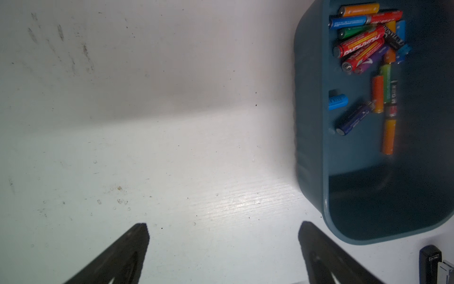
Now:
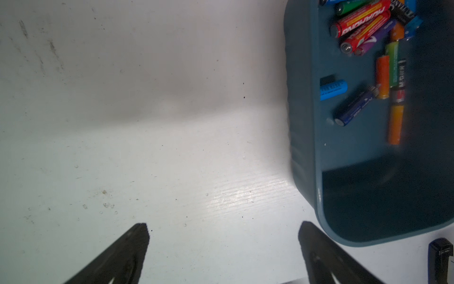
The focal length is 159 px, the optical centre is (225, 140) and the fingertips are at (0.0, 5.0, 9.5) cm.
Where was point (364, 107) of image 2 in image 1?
[362, 119]
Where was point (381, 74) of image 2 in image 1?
[377, 91]
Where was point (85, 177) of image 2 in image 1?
[102, 172]
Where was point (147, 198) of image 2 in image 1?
[160, 196]
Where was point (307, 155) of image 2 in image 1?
[314, 159]
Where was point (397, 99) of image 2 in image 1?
[390, 113]
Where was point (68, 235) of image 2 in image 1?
[79, 230]
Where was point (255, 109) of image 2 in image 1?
[265, 116]
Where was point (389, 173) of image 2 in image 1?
[384, 180]
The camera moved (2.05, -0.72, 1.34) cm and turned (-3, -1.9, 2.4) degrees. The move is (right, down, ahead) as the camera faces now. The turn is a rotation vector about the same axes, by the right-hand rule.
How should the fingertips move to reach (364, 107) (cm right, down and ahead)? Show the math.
Match in image 1: (362, 119)
Lens distortion: small
Corrected for the turn = (362, 119) rotated by (3, 1.9, -2.4) degrees = (372, 104)
Disparity in x = 372 − 364 = 8 px, too small to triangulate
Depth ≈ 17.4 cm
Right of the camera ≈ 15.3 cm
Down from the camera ≈ -3.4 cm
Offset = (right, down, depth) − fingertips = (15.3, -3.4, 17.4) − (0.0, 5.0, 9.5) = (15.3, -8.4, 7.9) cm
Would the fingertips close on that exact spot? no
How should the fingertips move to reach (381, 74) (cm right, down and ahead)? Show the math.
Match in image 1: (377, 91)
Lens distortion: small
Corrected for the turn = (377, 91) rotated by (3, 1.9, -2.4) degrees = (388, 73)
Disparity in x = 388 − 381 = 7 px, too small to triangulate
Depth ≈ 17.2 cm
Right of the camera ≈ 17.0 cm
Down from the camera ≈ -6.7 cm
Offset = (right, down, depth) − fingertips = (17.0, -6.7, 17.2) − (0.0, 5.0, 9.5) = (17.0, -11.7, 7.7) cm
Would the fingertips close on that exact spot? no
